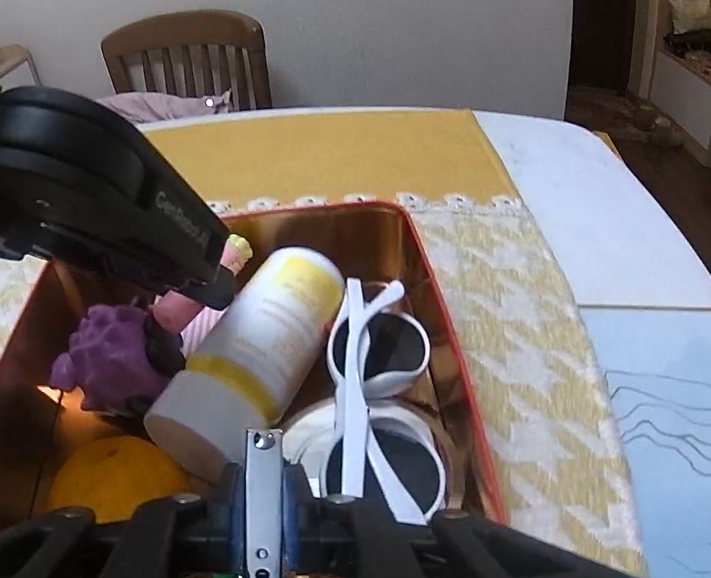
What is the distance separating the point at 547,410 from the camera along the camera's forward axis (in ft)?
0.756

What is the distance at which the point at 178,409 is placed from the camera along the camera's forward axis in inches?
6.81

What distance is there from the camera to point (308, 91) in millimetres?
1153

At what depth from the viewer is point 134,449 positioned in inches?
6.15

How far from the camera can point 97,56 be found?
1041 mm

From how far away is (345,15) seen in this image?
1.035 meters

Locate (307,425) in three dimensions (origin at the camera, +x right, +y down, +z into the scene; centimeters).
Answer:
(-1.7, 5.0, 18.7)

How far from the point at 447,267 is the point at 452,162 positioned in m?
0.135

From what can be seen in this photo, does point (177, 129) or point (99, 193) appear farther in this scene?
point (177, 129)

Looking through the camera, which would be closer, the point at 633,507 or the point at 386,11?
the point at 633,507

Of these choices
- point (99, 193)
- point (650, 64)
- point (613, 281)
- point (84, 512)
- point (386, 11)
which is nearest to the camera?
point (84, 512)

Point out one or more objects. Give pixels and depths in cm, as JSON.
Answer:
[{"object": "silver nail clipper", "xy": [262, 508], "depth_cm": 10.0}, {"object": "red-rimmed metal tin", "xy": [380, 239], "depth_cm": 25.9}, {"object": "white-and-yellow bottle", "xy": [262, 332], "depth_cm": 20.2}, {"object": "purple grape toy", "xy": [107, 352], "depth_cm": 19.7}]

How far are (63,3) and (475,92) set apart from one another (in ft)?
3.234

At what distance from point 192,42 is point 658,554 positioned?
44.06 inches

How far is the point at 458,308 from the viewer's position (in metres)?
0.283

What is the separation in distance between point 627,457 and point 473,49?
1089 millimetres

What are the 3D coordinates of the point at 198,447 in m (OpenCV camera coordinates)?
(-0.054, 0.055, 0.169)

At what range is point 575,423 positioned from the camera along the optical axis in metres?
0.224
